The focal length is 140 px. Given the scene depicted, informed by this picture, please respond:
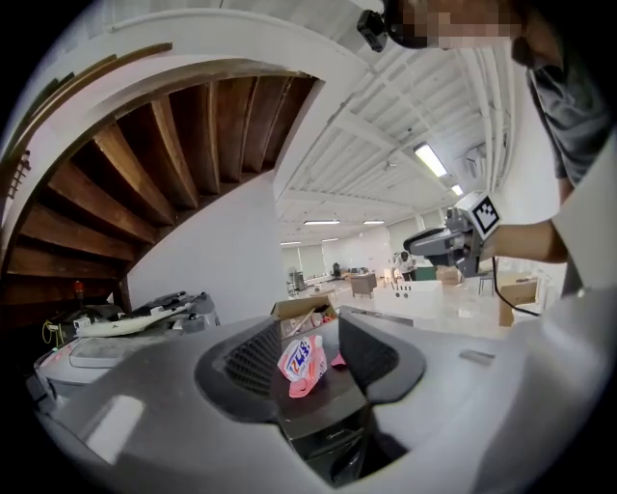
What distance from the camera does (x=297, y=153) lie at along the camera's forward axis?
1.385 metres

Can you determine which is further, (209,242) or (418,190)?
(418,190)

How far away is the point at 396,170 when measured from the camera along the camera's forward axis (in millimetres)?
2216

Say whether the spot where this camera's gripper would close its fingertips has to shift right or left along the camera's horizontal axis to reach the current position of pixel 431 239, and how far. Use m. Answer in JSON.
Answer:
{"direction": "right", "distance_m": 0.215}

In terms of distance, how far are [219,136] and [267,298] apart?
159.5 centimetres

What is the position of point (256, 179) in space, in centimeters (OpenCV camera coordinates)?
(-66.0, -80.6, 164.6)

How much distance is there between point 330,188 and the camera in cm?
275.7

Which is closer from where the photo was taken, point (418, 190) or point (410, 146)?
point (410, 146)

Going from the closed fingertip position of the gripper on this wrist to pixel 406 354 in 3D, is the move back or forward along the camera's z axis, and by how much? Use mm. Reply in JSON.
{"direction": "back", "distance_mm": 59}

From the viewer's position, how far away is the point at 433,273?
12.645ft

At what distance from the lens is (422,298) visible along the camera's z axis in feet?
7.702

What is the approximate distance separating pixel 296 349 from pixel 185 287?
134.4 cm

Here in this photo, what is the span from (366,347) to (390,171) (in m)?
2.944

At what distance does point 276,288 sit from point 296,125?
168.3cm

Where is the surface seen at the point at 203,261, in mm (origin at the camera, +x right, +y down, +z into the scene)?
(-1055, 168, 1246)

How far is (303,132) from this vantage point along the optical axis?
110.6 cm

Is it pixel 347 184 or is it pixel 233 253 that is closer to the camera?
pixel 233 253

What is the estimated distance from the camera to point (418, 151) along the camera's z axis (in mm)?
1278

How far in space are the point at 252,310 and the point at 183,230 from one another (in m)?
1.091

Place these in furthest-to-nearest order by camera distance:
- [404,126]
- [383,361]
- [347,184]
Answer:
[347,184]
[404,126]
[383,361]

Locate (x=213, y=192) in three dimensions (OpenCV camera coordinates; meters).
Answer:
(-0.997, -0.543, 1.286)

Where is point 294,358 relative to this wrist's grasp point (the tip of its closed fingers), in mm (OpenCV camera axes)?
(-61, 323, 299)

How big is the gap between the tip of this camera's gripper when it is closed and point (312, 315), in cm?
126.4

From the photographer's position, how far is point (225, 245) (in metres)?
1.378

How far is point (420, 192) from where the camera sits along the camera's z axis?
3218mm

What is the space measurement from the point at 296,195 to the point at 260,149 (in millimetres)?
1368

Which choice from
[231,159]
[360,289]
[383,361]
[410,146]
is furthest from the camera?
[360,289]
